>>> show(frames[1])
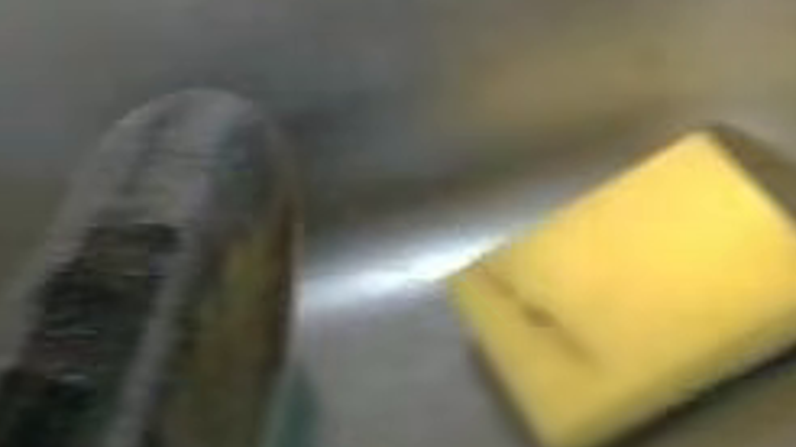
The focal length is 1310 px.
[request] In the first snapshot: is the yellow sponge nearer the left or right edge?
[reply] Right
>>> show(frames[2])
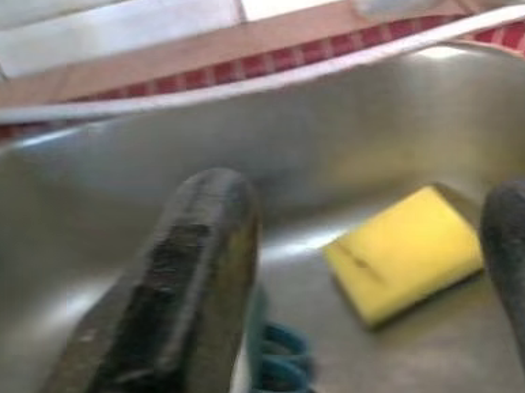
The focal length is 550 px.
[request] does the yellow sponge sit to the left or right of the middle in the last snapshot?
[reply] Right
